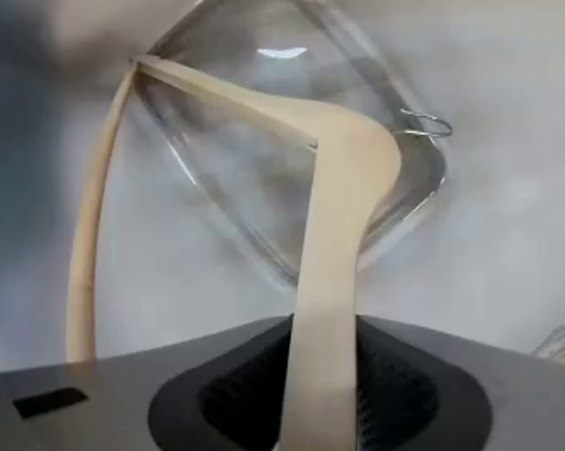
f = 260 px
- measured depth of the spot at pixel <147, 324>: 313 millimetres
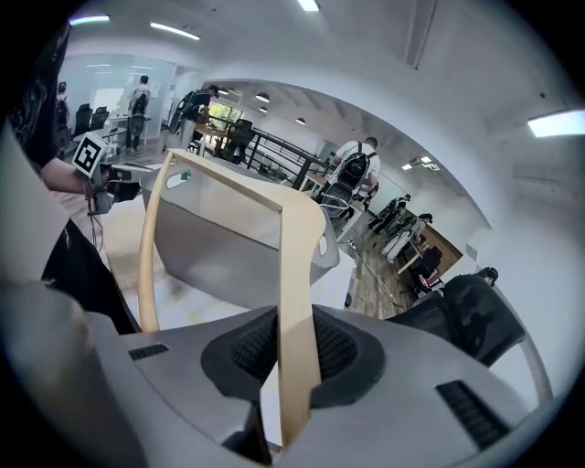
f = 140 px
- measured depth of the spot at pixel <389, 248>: 3067 millimetres
